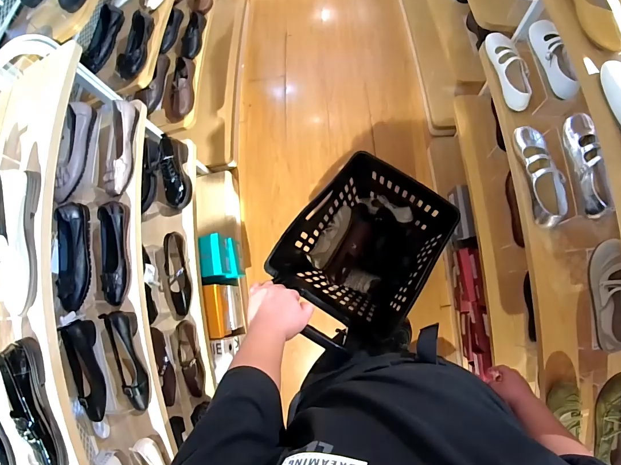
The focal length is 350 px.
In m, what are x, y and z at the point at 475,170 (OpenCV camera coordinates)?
(0.497, -0.201, 0.991)

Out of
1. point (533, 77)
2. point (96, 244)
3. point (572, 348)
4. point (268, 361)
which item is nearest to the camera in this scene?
point (268, 361)

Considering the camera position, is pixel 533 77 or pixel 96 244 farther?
pixel 96 244

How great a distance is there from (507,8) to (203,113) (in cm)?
130.5

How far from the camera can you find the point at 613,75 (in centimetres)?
32.9

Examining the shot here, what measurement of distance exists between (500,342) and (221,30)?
6.201 ft

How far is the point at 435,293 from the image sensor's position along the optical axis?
1404 millimetres

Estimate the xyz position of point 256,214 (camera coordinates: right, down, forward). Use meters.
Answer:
(-0.244, -0.083, 1.568)

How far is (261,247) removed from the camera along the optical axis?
1513 mm

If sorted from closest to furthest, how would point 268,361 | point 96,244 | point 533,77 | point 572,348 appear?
point 268,361 < point 572,348 < point 533,77 < point 96,244

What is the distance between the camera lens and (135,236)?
78.8 cm

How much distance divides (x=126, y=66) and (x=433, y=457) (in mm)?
1088

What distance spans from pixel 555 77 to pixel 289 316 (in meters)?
0.73

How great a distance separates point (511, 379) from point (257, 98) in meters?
1.56

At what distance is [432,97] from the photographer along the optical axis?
4.585 feet

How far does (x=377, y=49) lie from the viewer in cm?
156.7

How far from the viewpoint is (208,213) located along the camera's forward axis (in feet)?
4.73

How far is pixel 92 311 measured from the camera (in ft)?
2.48

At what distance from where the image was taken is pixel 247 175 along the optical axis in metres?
1.56

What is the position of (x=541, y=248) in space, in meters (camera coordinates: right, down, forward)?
(0.492, 0.025, 0.640)

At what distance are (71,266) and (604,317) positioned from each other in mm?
1115
